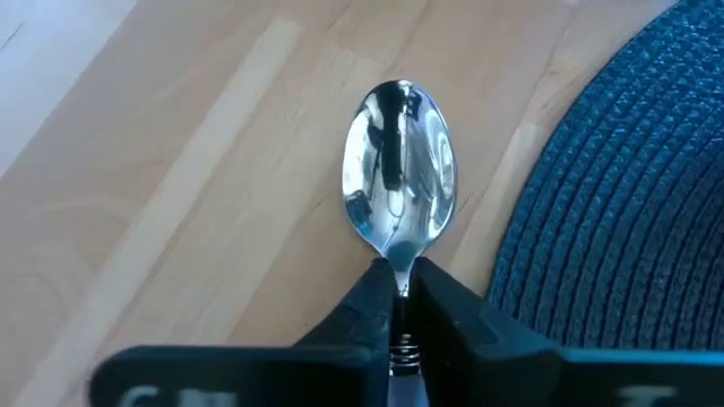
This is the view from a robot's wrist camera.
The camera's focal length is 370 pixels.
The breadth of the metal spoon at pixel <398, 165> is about 3.2 cm.
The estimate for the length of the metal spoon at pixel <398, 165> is 5.9 cm.
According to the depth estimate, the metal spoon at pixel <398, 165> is 10.1 cm from the camera.
